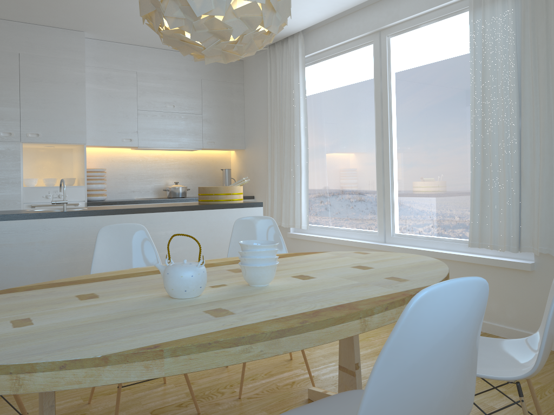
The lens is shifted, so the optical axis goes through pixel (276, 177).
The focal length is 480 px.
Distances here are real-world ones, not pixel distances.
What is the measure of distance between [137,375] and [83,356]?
128 millimetres

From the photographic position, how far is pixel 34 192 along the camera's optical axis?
4.64 meters

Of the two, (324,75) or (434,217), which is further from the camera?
(324,75)

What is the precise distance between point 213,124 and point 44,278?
3267 millimetres

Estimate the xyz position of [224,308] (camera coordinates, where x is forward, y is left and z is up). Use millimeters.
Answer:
(1458, 161, -399)

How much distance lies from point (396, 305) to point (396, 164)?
2848 mm

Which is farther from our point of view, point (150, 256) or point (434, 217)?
point (434, 217)

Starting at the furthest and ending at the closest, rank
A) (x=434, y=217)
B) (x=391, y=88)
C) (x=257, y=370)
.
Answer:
(x=391, y=88), (x=434, y=217), (x=257, y=370)

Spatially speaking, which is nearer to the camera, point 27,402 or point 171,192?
point 27,402

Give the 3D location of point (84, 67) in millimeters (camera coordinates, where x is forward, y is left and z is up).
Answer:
(4904, 1975, 1128)

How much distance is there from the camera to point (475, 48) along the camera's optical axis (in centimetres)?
341

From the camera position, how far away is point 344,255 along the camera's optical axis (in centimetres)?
246

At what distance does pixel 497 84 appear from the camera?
3263 mm

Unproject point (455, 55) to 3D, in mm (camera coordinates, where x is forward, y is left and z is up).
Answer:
(3719, -1389, 948)

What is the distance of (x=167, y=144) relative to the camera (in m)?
5.60

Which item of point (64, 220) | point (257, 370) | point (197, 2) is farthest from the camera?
point (64, 220)

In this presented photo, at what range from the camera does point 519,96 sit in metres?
3.14

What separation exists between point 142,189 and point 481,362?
4770mm

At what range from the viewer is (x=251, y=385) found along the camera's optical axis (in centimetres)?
262

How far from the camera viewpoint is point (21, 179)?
4.58 metres

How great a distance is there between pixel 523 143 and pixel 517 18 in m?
0.84

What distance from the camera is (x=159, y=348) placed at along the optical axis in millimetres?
1109

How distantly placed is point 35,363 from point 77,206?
13.5ft
